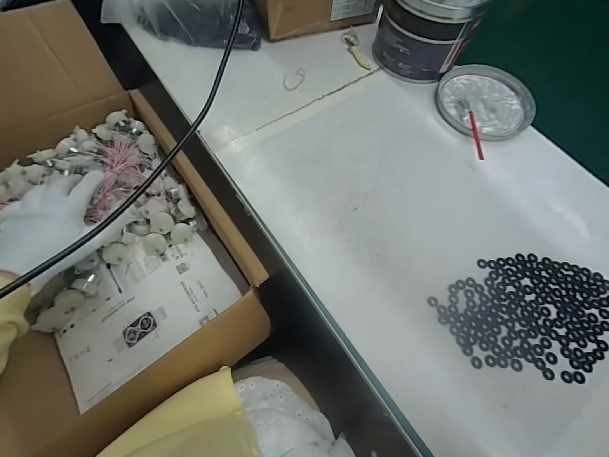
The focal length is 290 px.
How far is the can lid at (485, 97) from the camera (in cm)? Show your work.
Endpoints: (435, 102), (535, 102)
Physical span ≈ 14.1 cm
Span in pixels = 535 − 435 = 100 px
Distance = focal length × physical span ÷ span in pixels = 290 × 14.1 ÷ 100 = 40.9 cm
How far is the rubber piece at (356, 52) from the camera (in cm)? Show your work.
Endpoints: (349, 28), (370, 71)
Physical span ≈ 7.2 cm
Span in pixels = √((370 − 349)² + (71 − 28)²) = 48 px
Distance = focal length × physical span ÷ span in pixels = 290 × 7.2 ÷ 48 = 43.5 cm
